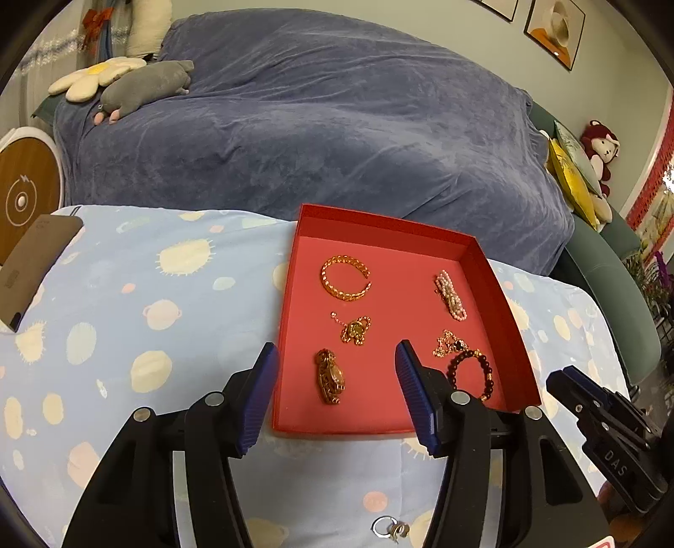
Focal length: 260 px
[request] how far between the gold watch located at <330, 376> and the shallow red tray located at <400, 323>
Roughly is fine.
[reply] 104 millimetres
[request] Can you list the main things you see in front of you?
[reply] Jewelry, a red tray, a patterned tablecloth, a covered sofa, cushions and plush toys
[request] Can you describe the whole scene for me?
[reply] A shallow red tray holding several pieces of jewelry sits on a table covered with a light blue patterned cloth, with black gripper fingers in the foreground. Behind it is a green sofa draped in a grey-blue blanket, with plush toys and cushions at its ends. Framed pictures hang on the pale wall at the upper right.
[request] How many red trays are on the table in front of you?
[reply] One
